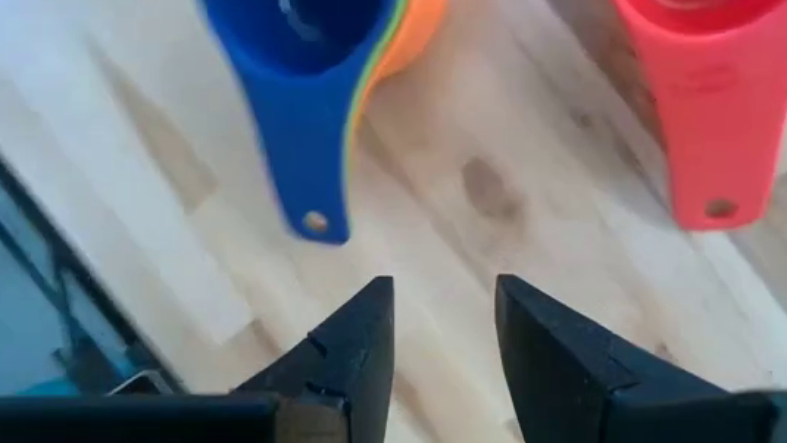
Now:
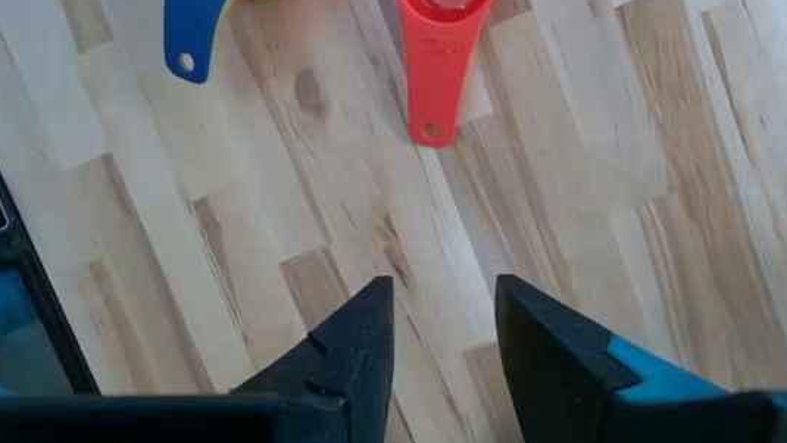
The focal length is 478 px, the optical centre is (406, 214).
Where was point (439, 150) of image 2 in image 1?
[735, 234]
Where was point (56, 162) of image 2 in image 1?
[207, 338]
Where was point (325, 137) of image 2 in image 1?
[531, 248]
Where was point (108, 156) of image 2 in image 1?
[256, 323]
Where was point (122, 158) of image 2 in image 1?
[273, 322]
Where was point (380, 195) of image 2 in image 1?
[639, 314]
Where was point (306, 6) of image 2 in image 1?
[451, 68]
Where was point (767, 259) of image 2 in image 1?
out of view
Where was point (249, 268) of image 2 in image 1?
[465, 431]
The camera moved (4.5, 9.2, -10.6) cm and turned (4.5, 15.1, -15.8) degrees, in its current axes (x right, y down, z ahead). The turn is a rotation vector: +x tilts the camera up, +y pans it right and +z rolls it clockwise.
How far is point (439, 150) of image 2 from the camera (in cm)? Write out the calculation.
Same point in image 1: (735, 234)
Lens distortion: small
Without the rotation = (735, 234) rotated by (-4.5, -15.1, 15.8) degrees = (559, 330)
Parallax in y = 330 - 150 = 180 px
Pixels from centre = 330 - 214 = 116 px
Depth = (focal length * move down - pixels from centre * move ahead) / parallax = (478 * 9.2 - 116 * (-10.6)) / 180 = (4397.6 - (-1229.6)) / 180 = 5627.2 / 180 = 31.3 cm
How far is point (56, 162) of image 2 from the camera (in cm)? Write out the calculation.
Same point in image 1: (207, 338)
Lens distortion: small
Without the rotation = (207, 338) rotated by (-4.5, -15.1, 15.8) degrees = (-9, 314)
Parallax in y = 314 - 162 = 152 px
Pixels from centre = 314 - 214 = 100 px
Depth = (focal length * move down - pixels from centre * move ahead) / parallax = (478 * 9.2 - 100 * (-10.6)) / 152 = (4397.6 - (-1060)) / 152 = 5457.6 / 152 = 35.9 cm
